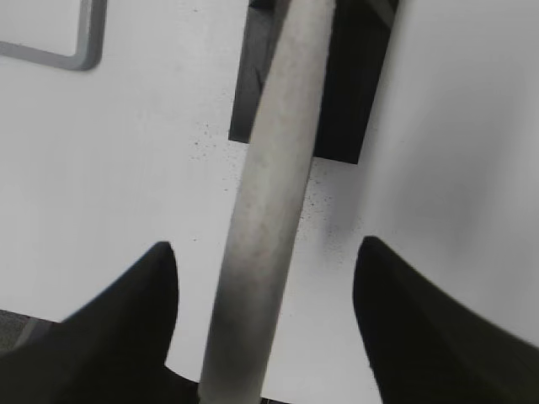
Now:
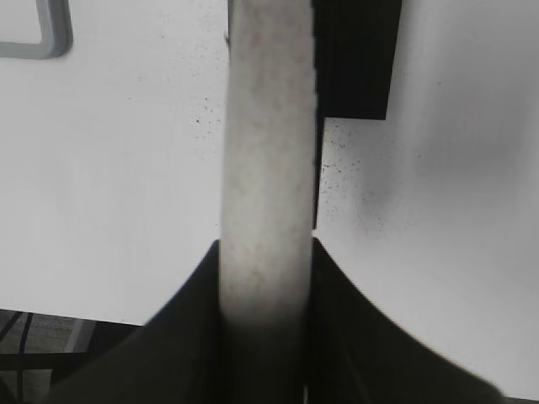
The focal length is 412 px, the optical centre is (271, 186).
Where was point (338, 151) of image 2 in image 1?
[314, 187]
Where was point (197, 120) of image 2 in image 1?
[196, 143]
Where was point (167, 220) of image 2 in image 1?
[151, 229]
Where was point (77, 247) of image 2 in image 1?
[59, 244]
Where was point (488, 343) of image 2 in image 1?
hidden
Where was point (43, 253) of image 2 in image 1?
[24, 246]
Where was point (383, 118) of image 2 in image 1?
[355, 163]
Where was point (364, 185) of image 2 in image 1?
[332, 219]
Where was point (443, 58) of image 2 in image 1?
[407, 122]
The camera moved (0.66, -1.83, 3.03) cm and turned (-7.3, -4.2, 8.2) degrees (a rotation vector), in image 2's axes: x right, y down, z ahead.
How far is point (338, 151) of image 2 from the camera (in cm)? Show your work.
Same point in image 1: (314, 187)
Lens distortion: small
Corrected for the turn = (314, 187) rotated by (7.3, 4.2, -8.2) degrees = (341, 126)
Shift in y = 126 - 151 = -25 px
Pixels from centre = 126 - 186 = -60 px
Depth = (focal length · move down - pixels from centre · move ahead) / shift = (412 · (-1.83) - (-60) · 3.03) / (-25) = (-753.96 - (-181.8)) / (-25) = -572.16 / (-25) = 22.9 cm
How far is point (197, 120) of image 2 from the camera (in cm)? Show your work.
Same point in image 1: (196, 143)
Lens distortion: small
Corrected for the turn = (196, 143) rotated by (7.3, 4.2, -8.2) degrees = (216, 99)
Shift in y = 99 - 120 = -21 px
Pixels from centre = 99 - 186 = -87 px
Depth = (focal length · move down - pixels from centre · move ahead) / shift = (412 · (-1.83) - (-87) · 3.03) / (-21) = (-753.96 - (-263.61)) / (-21) = -490.35 / (-21) = 23.4 cm
